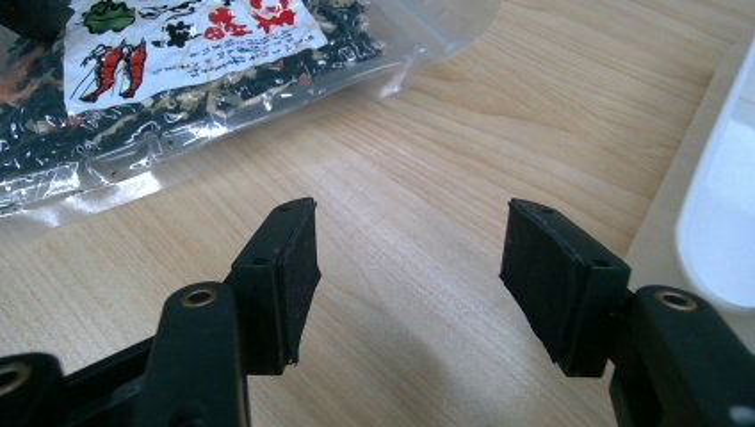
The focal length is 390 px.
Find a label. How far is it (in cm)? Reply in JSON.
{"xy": [148, 47], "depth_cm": 18.4}
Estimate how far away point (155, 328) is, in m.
0.13
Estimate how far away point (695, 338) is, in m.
0.06
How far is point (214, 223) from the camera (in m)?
0.15
